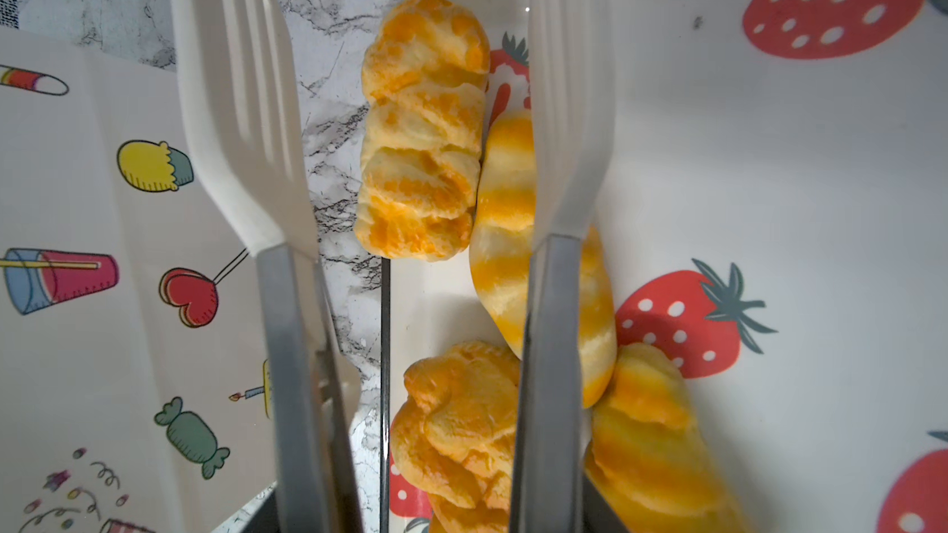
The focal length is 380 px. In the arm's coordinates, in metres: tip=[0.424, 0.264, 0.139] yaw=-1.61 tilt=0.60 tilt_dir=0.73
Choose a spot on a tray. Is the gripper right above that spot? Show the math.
Tray: pixel (735, 180)
Going straight down, the gripper lands at: (434, 457)
Gap right in the image ≈ 0.086 m
Gap up in the image ≈ 0.070 m
Image right, in the arm's axes = (cos(yaw), sin(yaw)) = (cos(-1.61), sin(-1.61)) = (-0.039, -0.999)
Image up, in the arm's axes = (-sin(yaw), cos(yaw)) = (0.999, -0.039)
Move = gap right × image right + gap up × image up = 0.086 × (-0.039, -0.999) + 0.070 × (0.999, -0.039) = (0.067, -0.089) m
New position = tip + move = (0.424, 0.264) + (0.067, -0.089) = (0.491, 0.175) m
Distance to move = √(0.067² + (-0.089)²) = 0.111 m
Lined up (within 0.02 m)? 0.111 ≥ 0.02, so no
